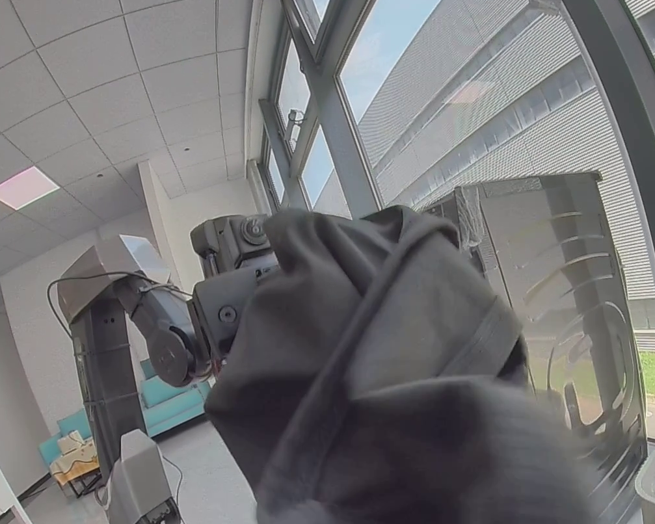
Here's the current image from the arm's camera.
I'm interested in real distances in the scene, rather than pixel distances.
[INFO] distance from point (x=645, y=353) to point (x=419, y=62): 1.37 metres
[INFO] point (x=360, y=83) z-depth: 1.87 metres
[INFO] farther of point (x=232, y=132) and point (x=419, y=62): Point (x=232, y=132)
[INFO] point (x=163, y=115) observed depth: 3.47 metres
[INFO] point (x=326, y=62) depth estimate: 2.04 metres
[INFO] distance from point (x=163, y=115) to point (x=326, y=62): 2.23 metres
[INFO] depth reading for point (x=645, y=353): 0.52 metres
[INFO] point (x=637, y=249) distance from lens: 0.57 metres
